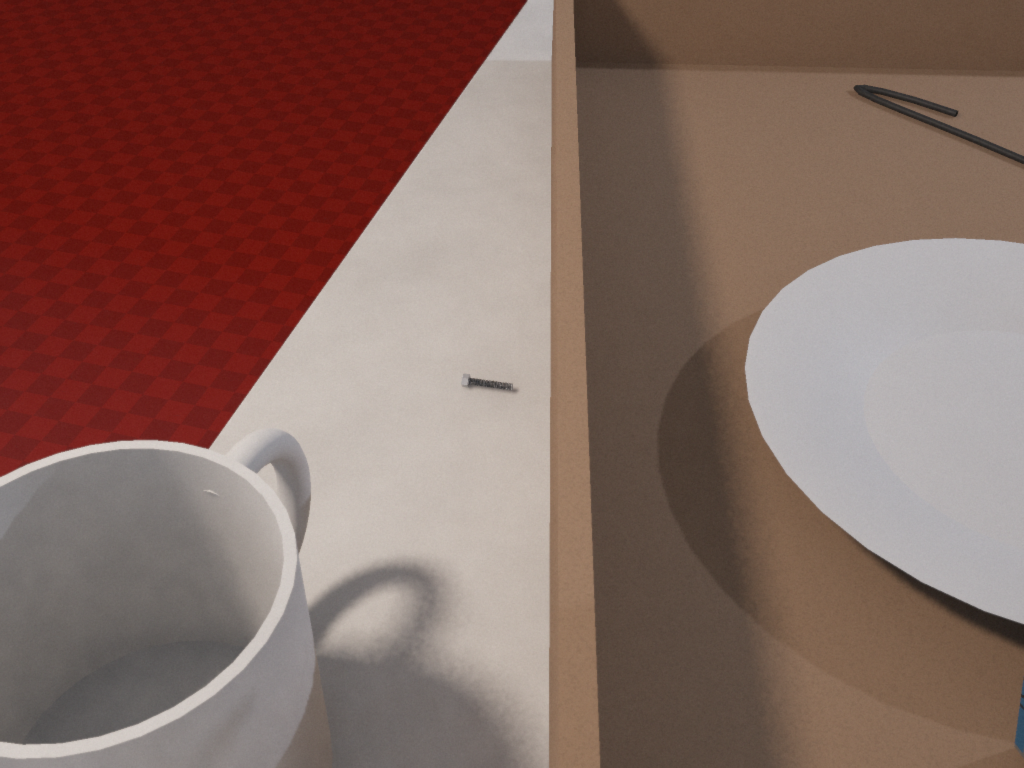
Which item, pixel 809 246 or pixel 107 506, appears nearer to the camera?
pixel 107 506

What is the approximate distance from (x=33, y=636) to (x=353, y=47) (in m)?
2.21

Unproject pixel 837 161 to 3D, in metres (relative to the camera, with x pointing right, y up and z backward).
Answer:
(0.168, 0.115, -0.568)

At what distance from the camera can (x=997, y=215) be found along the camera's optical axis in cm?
52.9

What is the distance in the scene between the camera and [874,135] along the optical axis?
590mm

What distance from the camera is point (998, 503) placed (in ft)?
1.24

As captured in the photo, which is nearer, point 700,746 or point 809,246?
point 700,746

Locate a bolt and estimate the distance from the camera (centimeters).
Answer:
(480, 382), 43.1 centimeters

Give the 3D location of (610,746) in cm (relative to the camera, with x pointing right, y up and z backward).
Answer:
(2.8, -10.2, -31.0)

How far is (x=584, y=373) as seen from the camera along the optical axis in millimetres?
323

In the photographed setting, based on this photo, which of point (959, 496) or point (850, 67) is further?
point (850, 67)

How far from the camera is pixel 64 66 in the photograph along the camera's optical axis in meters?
2.27

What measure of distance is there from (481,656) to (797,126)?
38.1 cm

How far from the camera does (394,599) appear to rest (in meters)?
0.35

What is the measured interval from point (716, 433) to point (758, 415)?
0.02m

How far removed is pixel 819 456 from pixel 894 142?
273 millimetres

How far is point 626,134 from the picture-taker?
588mm

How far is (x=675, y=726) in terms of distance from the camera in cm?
31.5
